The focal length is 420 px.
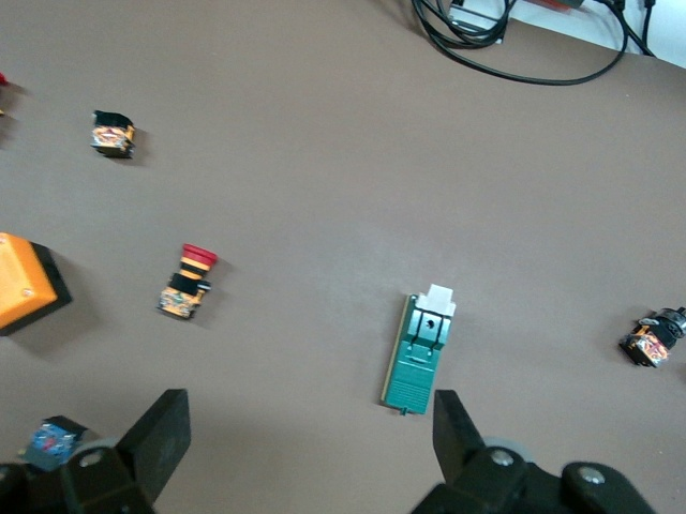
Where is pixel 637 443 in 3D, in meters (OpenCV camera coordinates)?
(0.327, 0.205, 0.462)

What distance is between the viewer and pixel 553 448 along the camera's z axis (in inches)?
17.92

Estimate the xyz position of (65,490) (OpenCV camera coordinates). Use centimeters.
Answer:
(-6.3, 5.2, 9.3)

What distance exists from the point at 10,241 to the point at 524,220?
0.550 meters

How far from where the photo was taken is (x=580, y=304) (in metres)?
0.487

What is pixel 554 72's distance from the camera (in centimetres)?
53.8

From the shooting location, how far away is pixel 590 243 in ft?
1.645

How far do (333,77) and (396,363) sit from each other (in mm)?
352

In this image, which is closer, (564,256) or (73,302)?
(73,302)

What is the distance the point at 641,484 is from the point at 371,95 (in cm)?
54.2

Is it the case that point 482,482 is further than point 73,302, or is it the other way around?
point 73,302

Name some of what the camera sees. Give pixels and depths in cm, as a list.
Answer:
- load switch (420,353): 43.3 cm

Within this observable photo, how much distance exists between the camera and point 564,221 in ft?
1.655

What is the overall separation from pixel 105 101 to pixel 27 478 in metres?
0.504

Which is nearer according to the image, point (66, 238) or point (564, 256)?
point (66, 238)

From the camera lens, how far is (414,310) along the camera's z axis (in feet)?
1.402

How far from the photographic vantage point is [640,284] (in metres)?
0.496

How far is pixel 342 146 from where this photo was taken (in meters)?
0.501
